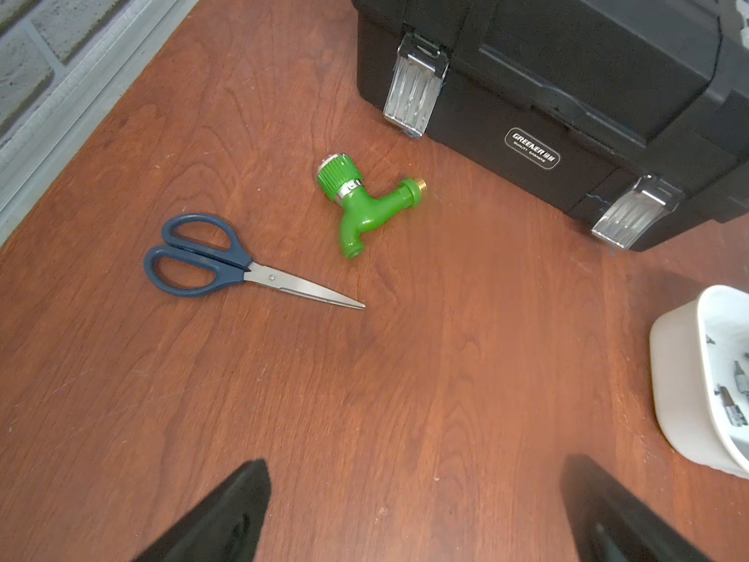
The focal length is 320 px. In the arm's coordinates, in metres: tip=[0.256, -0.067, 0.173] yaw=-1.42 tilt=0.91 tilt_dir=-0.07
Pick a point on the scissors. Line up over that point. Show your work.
Scissors: pixel (233, 266)
Spot straight below the gripper: (362, 449)
Offset right in the image ≈ -0.112 m
Offset up in the image ≈ 0.127 m
Image right, in the arm's axes = (cos(yaw), sin(yaw)) = (cos(-1.42), sin(-1.42)) = (0.150, -0.989)
Image up, in the arm's axes = (-sin(yaw), cos(yaw)) = (0.989, 0.150)
Move = offset right × image right + offset up × image up = -0.112 × (0.150, -0.989) + 0.127 × (0.989, 0.150) = (0.109, 0.130) m
Target = tip + move = (0.256, -0.067) + (0.109, 0.130) = (0.365, 0.063) m
Distance to move = √(0.109² + 0.130²) = 0.170 m
Lined up already (within 0.02 m)? 0.170 ≥ 0.02, so no
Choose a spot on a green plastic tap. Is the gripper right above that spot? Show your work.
Green plastic tap: pixel (367, 213)
Spot straight below the gripper: (362, 449)
Offset right in the image ≈ -0.010 m
Offset up in the image ≈ 0.181 m
Image right, in the arm's axes = (cos(yaw), sin(yaw)) = (cos(-1.42), sin(-1.42)) = (0.150, -0.989)
Image up, in the arm's axes = (-sin(yaw), cos(yaw)) = (0.989, 0.150)
Move = offset right × image right + offset up × image up = -0.010 × (0.150, -0.989) + 0.181 × (0.989, 0.150) = (0.178, 0.037) m
Target = tip + move = (0.256, -0.067) + (0.178, 0.037) = (0.434, -0.030) m
Distance to move = √(0.178² + 0.037²) = 0.182 m
Lined up (within 0.02 m)? 0.182 ≥ 0.02, so no
